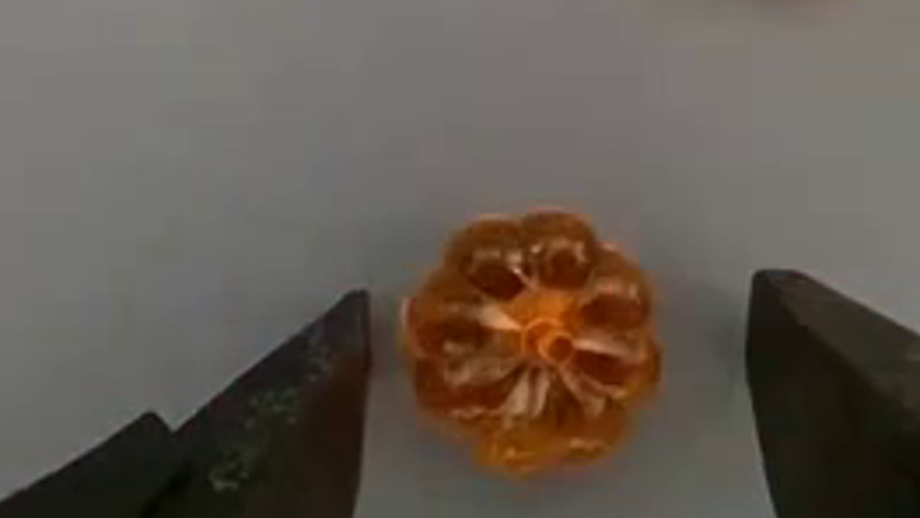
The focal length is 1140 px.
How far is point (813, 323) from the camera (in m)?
0.092
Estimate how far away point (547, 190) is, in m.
0.106
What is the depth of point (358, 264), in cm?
10.4
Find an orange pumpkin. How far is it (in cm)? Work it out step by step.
Location: (529, 344)
Edge pixels: (442, 257), (628, 428)
Size in the image = sqrt((628 - 442)^2 + (428 - 257)^2) = 253 px
Real size ≈ 2.2 cm
Distance = focal length * real size / size in the image = 1140 * 2.2 / 253 = 9.9 cm
